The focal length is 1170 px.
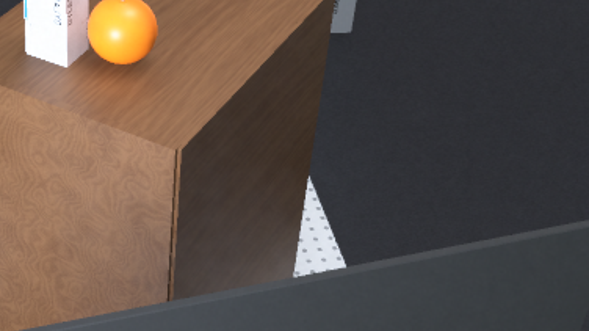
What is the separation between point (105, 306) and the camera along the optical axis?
44.74 inches

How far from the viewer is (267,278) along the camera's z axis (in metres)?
1.38

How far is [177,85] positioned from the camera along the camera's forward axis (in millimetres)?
1065

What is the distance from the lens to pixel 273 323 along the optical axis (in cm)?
86.3

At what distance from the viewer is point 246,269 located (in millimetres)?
1288

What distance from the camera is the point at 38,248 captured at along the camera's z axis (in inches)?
44.62

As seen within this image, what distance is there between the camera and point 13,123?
3.457 feet

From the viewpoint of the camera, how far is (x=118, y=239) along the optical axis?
107.6 cm

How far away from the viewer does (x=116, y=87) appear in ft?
3.45
